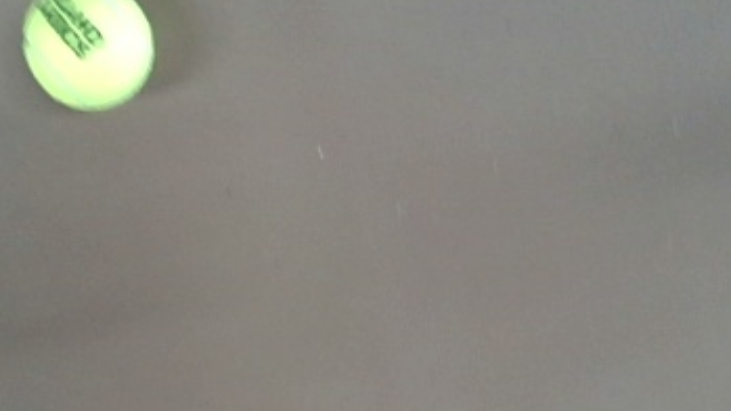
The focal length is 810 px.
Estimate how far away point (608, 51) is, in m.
0.48
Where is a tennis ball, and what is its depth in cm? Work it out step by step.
Position in the image: (86, 32)
Edge pixels: (24, 44), (151, 44)
Span in the image = 151 − 24 = 127 px
True span ≈ 6.6 cm
Depth = focal length × true span / span in the image = 810 × 6.6 / 127 = 42.1 cm
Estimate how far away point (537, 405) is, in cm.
58.2
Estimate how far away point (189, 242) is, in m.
0.53
